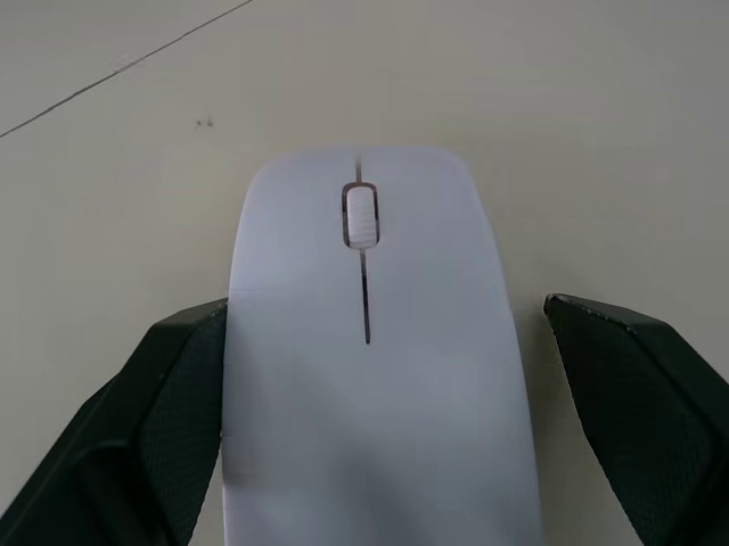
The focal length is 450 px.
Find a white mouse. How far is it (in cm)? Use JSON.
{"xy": [378, 427], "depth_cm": 7.5}
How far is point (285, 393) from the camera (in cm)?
7.9
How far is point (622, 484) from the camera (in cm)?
7.6
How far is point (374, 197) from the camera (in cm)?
9.7
